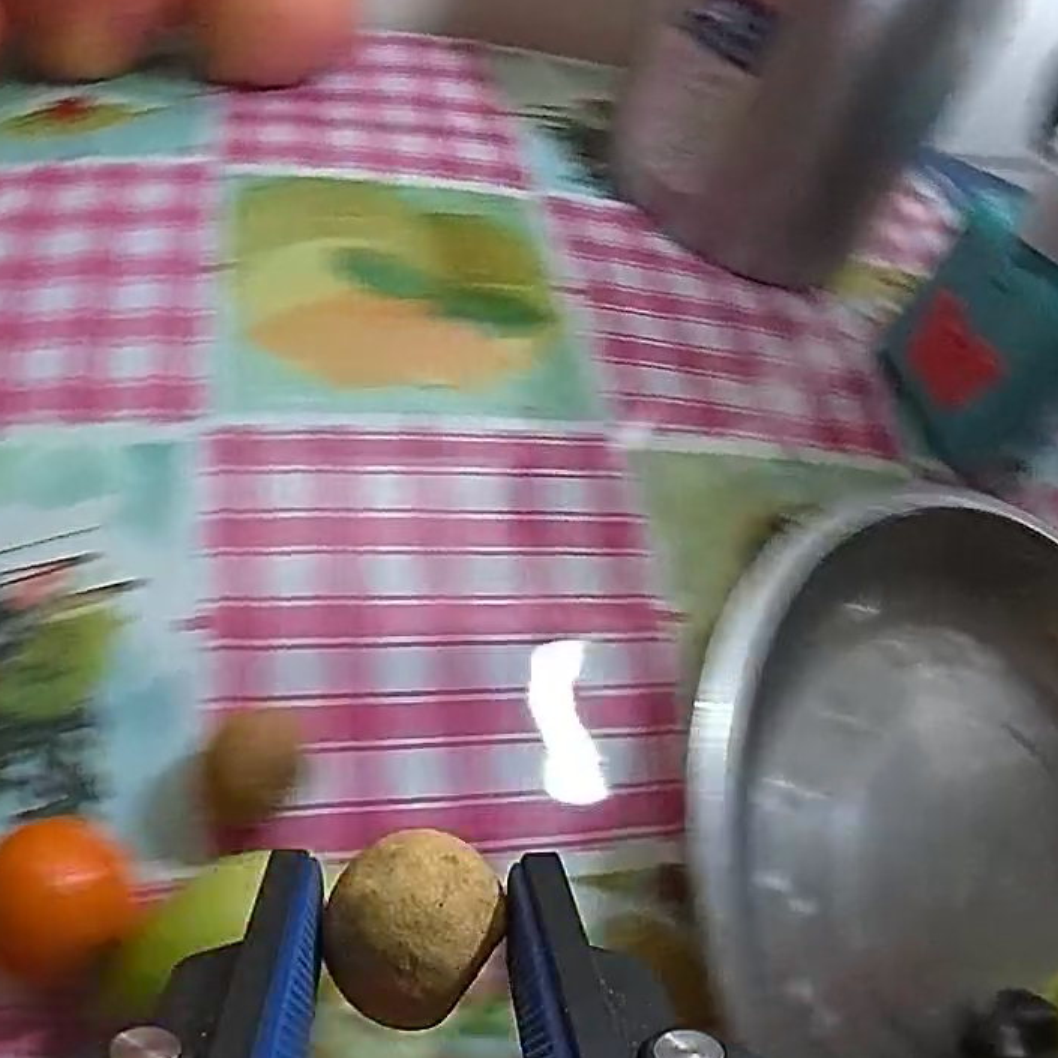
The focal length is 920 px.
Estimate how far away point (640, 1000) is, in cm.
8.7
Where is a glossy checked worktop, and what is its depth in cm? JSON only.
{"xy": [29, 299], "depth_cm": 25.8}
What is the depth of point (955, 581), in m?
0.260
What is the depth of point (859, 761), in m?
0.240
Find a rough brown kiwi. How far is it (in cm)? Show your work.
Pixel: (414, 929)
Edges: (336, 876), (480, 976)
Apparent size = √((480 - 336)² + (976 - 876)²) = 175 px
Actual size ≈ 2.3 cm
Depth = focal length × actual size / apparent size = 920 × 2.3 / 175 = 12.1 cm
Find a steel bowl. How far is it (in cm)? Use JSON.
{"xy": [749, 659], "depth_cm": 20.9}
